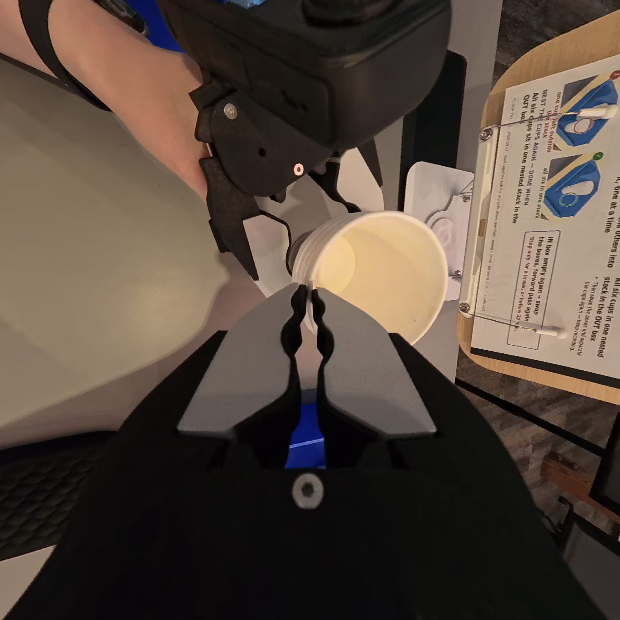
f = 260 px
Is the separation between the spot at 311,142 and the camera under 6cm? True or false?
false
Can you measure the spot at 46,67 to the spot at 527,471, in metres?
~3.214m
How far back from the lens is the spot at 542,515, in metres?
~2.378m
